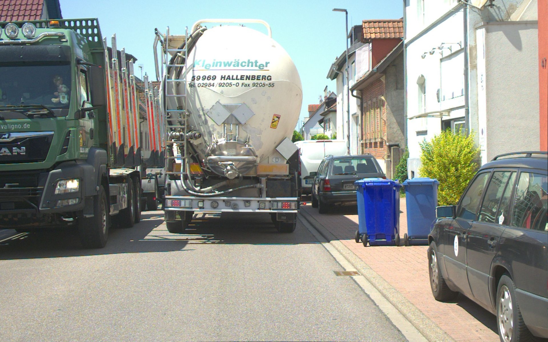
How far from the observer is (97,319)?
29.2 feet

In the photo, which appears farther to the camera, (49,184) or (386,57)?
(386,57)

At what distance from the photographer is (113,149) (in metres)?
17.6

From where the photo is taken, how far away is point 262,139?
53.7 ft

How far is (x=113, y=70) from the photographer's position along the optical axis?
689 inches

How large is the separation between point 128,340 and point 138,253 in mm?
6987

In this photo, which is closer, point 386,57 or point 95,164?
point 95,164

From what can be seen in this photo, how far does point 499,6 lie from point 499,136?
9.70ft

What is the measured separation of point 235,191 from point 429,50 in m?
13.8

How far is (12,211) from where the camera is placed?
49.7 feet

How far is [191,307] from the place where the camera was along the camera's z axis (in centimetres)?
976

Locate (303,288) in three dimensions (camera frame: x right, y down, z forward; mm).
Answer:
(355, 1360, 11071)

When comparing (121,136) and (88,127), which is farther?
(121,136)

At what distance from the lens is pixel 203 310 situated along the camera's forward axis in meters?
9.50

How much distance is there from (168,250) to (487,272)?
8.57 m

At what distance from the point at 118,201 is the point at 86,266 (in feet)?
12.3

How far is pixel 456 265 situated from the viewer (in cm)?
887

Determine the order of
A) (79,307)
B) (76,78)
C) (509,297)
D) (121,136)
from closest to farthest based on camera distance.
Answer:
1. (509,297)
2. (79,307)
3. (76,78)
4. (121,136)

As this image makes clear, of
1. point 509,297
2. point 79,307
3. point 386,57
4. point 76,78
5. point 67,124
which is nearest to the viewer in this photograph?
point 509,297

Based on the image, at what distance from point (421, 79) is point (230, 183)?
14.7 m

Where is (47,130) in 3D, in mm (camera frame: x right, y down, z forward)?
(-3447, -565, 15022)

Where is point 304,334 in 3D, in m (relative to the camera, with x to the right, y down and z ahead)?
(0.27, 1.40, 8.25)

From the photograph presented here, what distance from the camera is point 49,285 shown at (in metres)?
11.3
